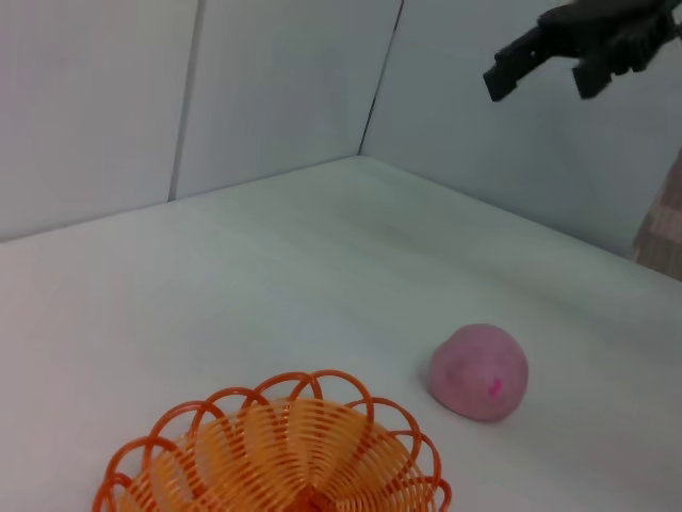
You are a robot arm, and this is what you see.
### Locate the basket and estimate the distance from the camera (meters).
277,459, 0.326 meters

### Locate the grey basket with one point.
I can't find the grey basket in this picture.

